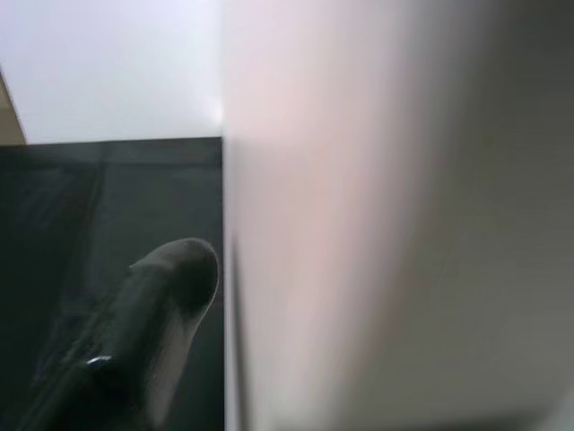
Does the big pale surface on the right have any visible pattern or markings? No, it has no clear pattern or markings, just soft shading that goes from pale pinkish white to grey.
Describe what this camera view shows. A large, blurred pale surface fills the right side of the view, very close to the camera. On the left, a dark finger-like part with a rounded tip reaches in over a dark surface. A bright white area is above it, with a small patch of brown at the left edge.
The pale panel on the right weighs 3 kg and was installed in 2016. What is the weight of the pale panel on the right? The pale panel on the right weighs 3 kg.
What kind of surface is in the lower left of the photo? It is a dark, nearly black surface that looks plain and flat.
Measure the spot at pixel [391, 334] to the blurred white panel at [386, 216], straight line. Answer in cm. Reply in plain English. Roughly 2.9 centimeters in a straight line.
